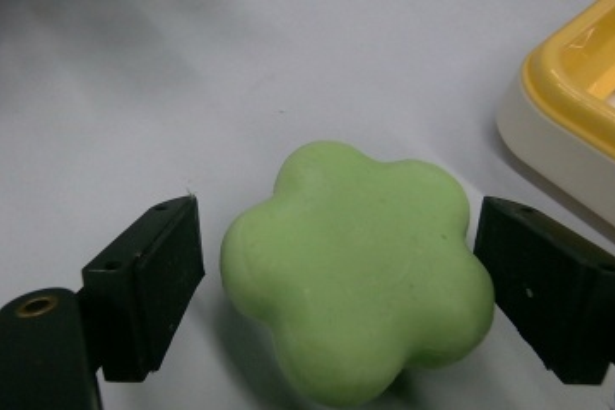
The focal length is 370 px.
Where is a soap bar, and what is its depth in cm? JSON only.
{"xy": [352, 269], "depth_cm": 7.9}
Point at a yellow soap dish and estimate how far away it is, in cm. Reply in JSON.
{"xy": [583, 110], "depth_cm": 10.3}
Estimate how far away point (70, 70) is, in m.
0.157
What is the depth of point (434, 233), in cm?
8.4
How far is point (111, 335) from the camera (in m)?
0.064
